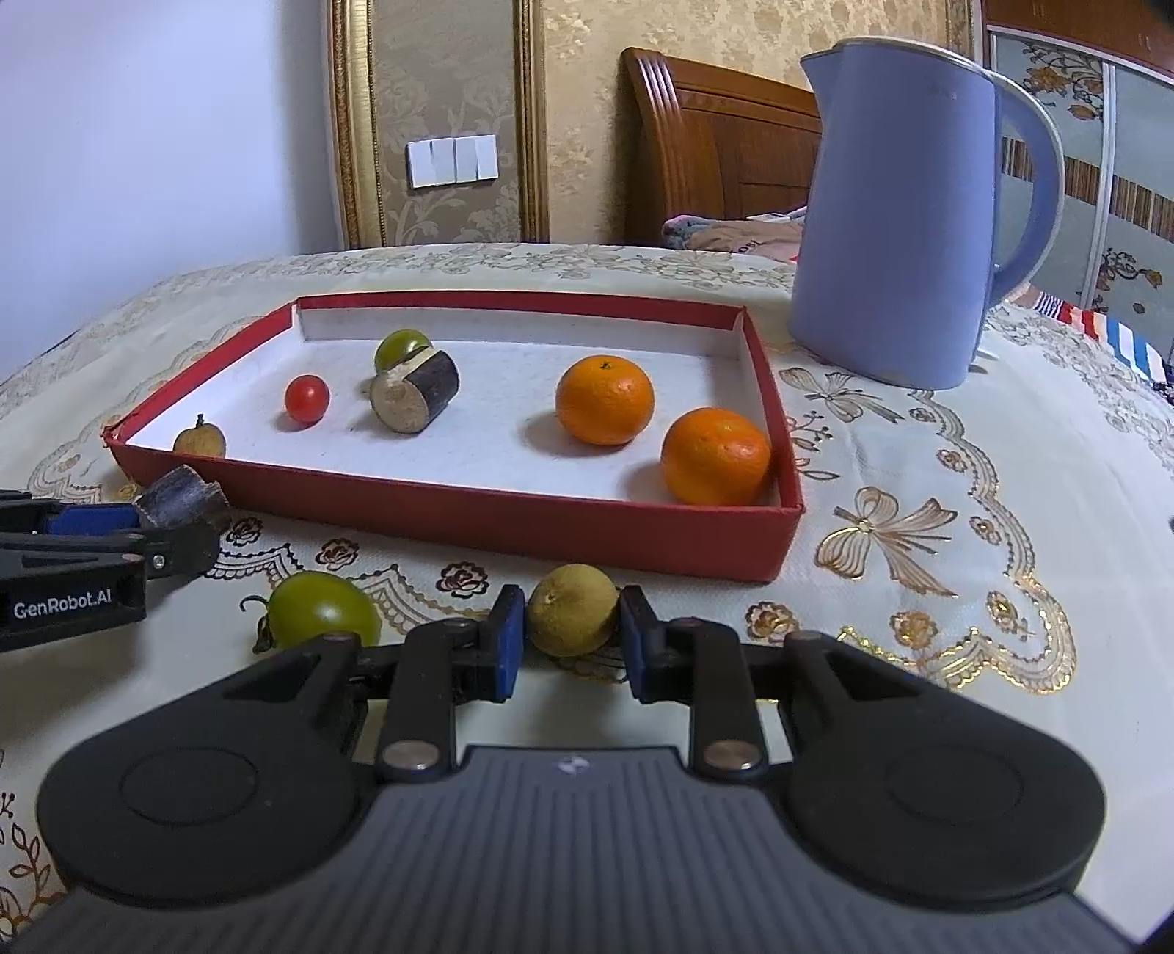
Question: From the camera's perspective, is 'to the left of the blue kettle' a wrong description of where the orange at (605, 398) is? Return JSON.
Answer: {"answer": "no"}

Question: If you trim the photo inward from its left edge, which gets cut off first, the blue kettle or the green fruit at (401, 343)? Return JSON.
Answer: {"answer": "the green fruit"}

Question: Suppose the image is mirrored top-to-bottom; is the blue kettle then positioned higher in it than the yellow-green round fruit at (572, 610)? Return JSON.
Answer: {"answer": "no"}

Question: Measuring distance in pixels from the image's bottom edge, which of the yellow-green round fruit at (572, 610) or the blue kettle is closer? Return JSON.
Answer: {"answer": "the yellow-green round fruit"}

